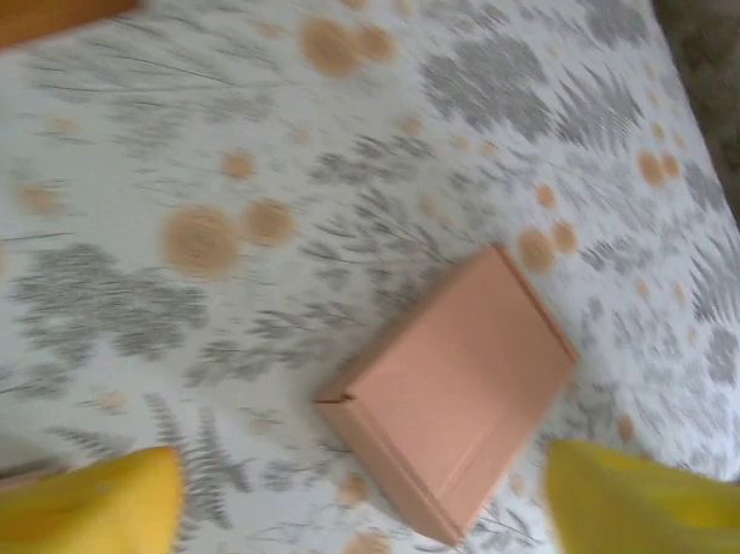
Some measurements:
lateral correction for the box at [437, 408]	Right by 0.043 meters
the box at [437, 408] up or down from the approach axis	Down
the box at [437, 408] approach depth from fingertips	0.136 meters
